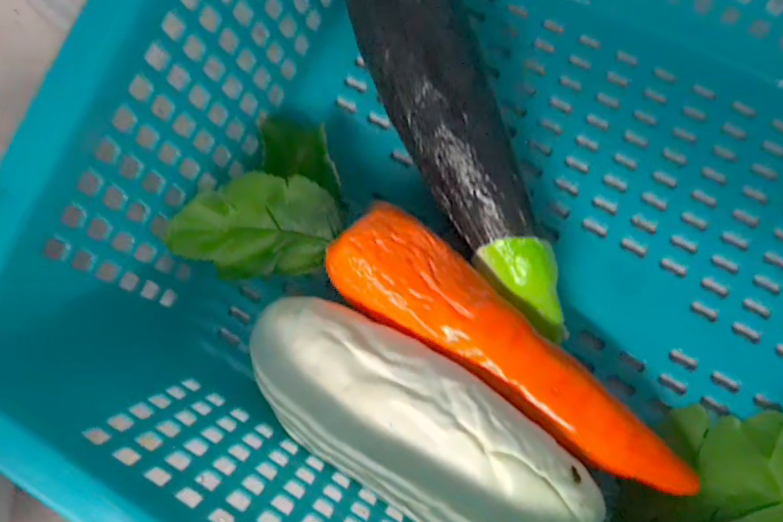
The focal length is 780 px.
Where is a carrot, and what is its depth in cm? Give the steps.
Location: (478, 337)
Edges: (345, 231), (673, 494)
Apparent size = sqrt((673 - 345)^2 + (494 - 231)^2) = 420 px
Actual size ≈ 13.7 cm
Distance = focal length * actual size / apparent size = 780 * 13.7 / 420 = 25.4 cm
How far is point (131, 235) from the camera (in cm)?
26.7
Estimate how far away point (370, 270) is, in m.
0.272
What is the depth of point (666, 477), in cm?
26.0
